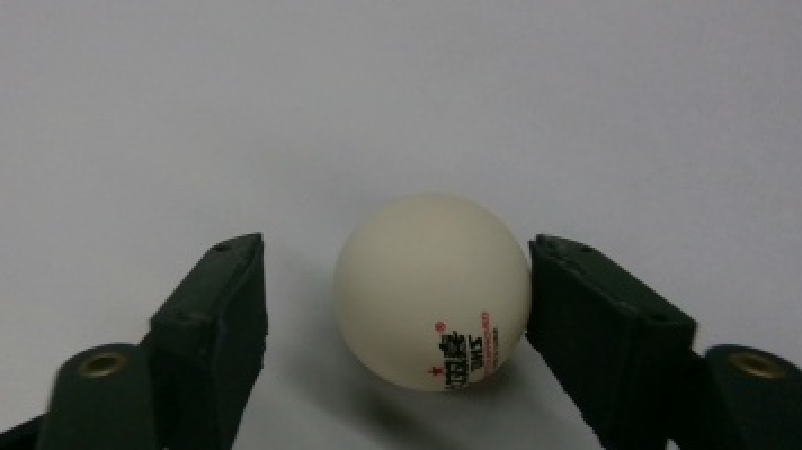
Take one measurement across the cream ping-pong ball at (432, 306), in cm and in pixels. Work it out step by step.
Real span ~ 3.7 cm
Edge pixels: (432, 194), (432, 390)
Span in pixels = 390 - 194 = 196 px
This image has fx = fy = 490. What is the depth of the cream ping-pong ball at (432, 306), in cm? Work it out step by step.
Distance from the camera = focal length * real span / span in pixels = 490 * 3.7 / 196 = 9.2 cm
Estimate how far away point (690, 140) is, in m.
0.144
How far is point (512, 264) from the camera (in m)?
0.089
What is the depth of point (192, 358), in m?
0.062
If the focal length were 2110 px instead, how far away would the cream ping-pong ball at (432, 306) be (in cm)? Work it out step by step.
Distance from the camera = focal length * real span / span in pixels = 2110 * 3.7 / 196 = 39.8 cm
